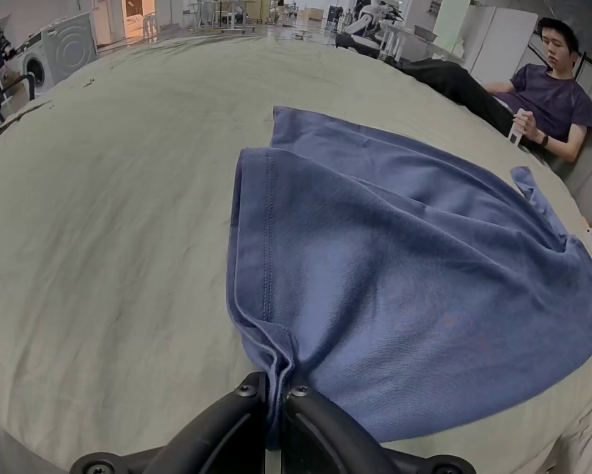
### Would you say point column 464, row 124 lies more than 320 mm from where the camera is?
Yes.

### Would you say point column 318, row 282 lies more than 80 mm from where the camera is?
Yes.

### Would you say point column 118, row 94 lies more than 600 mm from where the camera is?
No.

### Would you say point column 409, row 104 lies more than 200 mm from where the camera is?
Yes.

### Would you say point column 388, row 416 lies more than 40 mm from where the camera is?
Yes.

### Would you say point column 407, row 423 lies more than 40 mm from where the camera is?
Yes.

